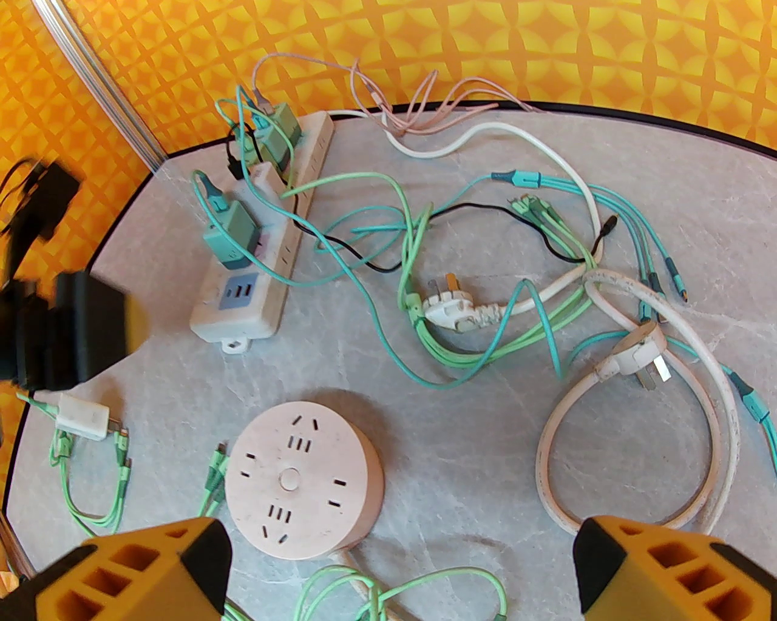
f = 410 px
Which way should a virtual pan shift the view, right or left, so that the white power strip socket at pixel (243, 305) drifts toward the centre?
Left

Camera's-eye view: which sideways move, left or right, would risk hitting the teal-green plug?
Left

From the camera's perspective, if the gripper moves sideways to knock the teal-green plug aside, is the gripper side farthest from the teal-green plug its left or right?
Right

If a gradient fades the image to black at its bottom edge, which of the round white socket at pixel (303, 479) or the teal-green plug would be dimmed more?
The round white socket

